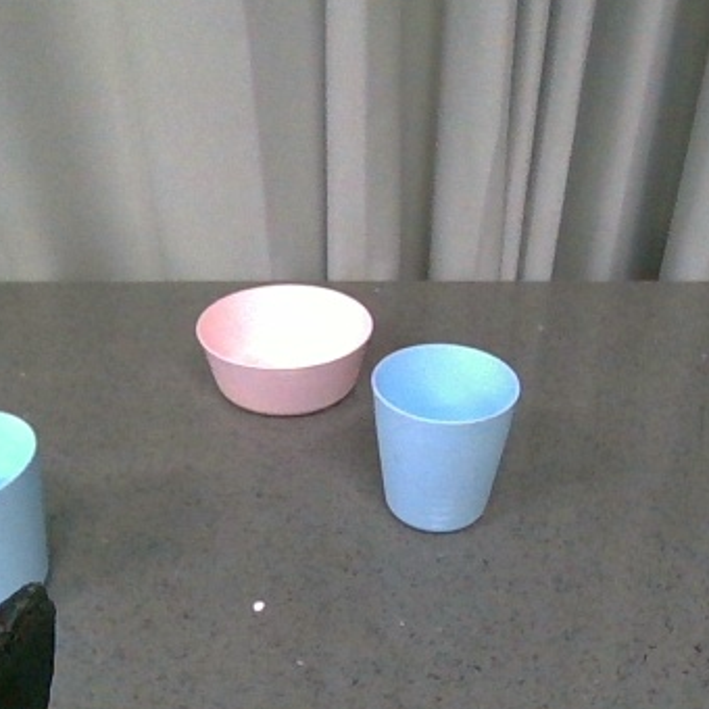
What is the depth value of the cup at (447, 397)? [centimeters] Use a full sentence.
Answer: The distance from the camera to the cup at (447, 397) is 47.8 centimeters.
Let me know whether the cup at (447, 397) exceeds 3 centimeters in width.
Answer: Yes.
